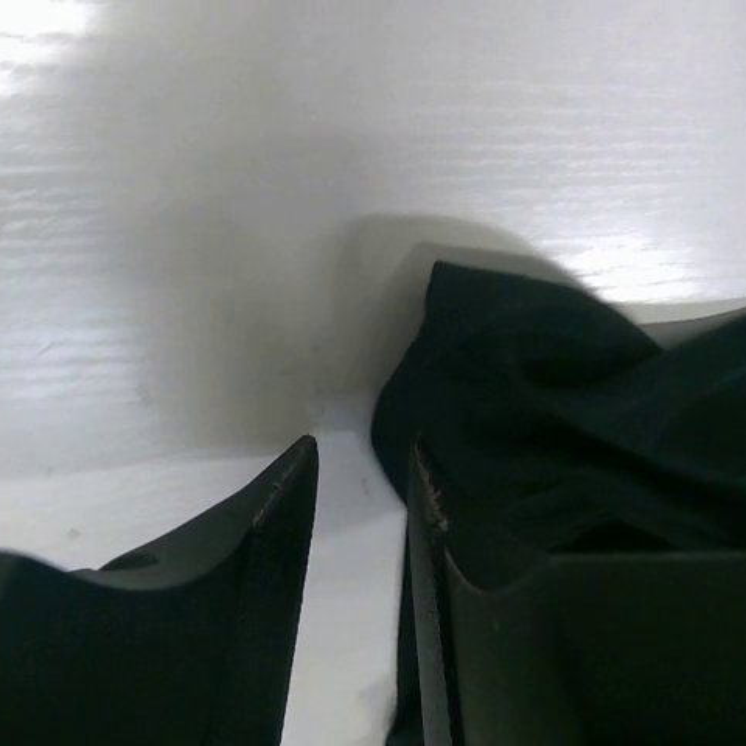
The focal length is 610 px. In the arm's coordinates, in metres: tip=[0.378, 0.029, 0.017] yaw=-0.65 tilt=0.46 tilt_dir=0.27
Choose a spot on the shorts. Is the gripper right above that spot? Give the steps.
Shorts: at (586, 404)
Spot straight below the gripper: (352, 431)
Error right in the picture ≈ 0.063 m
Error up in the picture ≈ 0.001 m
Picture right, in the arm's axes = (cos(yaw), sin(yaw)) = (cos(-0.65), sin(-0.65)) = (0.796, -0.605)
Picture up, in the arm's axes = (-sin(yaw), cos(yaw)) = (0.605, 0.796)
Move = error right × picture right + error up × picture up = 0.063 × (0.796, -0.605) + 0.001 × (0.605, 0.796) = (0.051, -0.037) m
New position = tip + move = (0.378, 0.029) + (0.051, -0.037) = (0.429, -0.008) m
Length of the move = √(0.051² + (-0.037)²) = 0.063 m
Lined up (within 0.02 m)? 0.063 ≥ 0.02, so no
